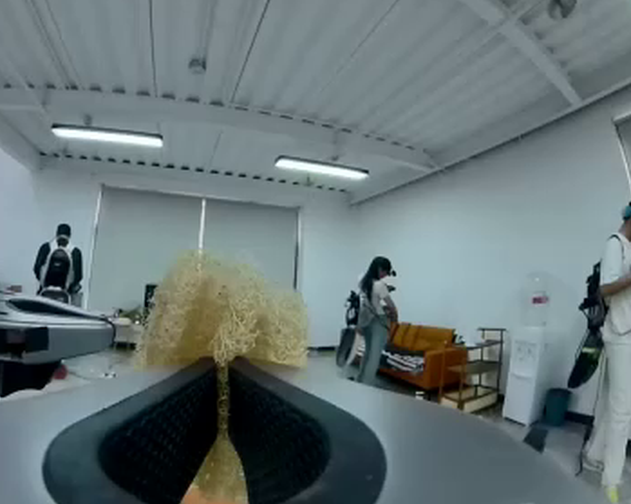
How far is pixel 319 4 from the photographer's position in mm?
1271

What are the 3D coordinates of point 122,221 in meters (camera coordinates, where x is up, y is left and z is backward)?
(0.401, 2.719, -3.209)

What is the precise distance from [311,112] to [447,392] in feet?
10.01

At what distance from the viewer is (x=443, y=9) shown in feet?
4.37

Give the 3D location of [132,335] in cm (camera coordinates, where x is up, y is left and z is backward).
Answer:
(-115.2, 227.1, -294.4)

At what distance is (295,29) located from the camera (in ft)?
4.76

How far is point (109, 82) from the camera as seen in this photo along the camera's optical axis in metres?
1.55

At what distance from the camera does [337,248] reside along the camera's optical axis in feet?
15.71

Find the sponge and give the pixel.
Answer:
[221, 308]

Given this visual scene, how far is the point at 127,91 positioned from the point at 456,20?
8.476 ft

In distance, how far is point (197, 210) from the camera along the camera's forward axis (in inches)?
148.22

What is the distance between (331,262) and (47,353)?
4611mm

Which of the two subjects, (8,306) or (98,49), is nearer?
(8,306)

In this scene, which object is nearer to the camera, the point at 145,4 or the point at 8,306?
the point at 8,306

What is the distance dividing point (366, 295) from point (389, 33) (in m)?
2.29

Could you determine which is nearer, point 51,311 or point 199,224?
point 51,311

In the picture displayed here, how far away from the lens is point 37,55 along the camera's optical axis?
39.45 inches

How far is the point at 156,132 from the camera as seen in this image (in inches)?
96.73
